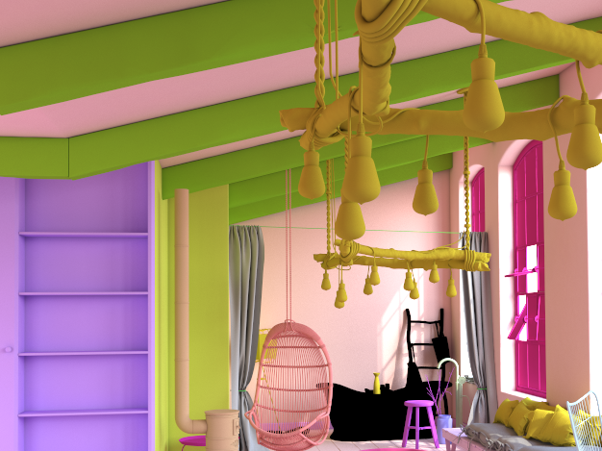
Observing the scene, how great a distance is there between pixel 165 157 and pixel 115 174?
3.43 ft

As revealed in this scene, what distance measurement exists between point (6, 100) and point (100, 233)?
2.85 metres

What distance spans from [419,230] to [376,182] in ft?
34.8

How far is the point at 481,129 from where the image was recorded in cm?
205

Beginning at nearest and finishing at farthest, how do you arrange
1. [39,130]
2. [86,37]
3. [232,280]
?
[86,37]
[39,130]
[232,280]

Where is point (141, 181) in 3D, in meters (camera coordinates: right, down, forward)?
(-1.30, -0.36, 7.19)

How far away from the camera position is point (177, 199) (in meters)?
7.73

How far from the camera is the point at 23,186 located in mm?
7037

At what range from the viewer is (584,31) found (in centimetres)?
226

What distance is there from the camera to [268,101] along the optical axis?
6.30 m

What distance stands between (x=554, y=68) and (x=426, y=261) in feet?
7.43

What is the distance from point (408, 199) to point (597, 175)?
491cm

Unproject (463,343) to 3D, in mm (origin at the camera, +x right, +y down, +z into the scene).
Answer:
(2341, 1707, 12120)

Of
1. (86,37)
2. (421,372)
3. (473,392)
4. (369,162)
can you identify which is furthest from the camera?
(421,372)

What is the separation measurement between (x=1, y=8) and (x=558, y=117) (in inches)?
91.4

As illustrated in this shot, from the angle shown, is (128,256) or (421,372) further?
(421,372)

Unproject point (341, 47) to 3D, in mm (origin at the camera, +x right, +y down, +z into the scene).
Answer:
(270, -1151, 5631)

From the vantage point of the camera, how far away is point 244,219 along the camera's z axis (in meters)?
12.3

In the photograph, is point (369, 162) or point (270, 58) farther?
point (270, 58)

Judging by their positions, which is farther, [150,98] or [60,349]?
[60,349]

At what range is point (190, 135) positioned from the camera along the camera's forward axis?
6224mm

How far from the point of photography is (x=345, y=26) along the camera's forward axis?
4.31 m

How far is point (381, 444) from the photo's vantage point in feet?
35.2
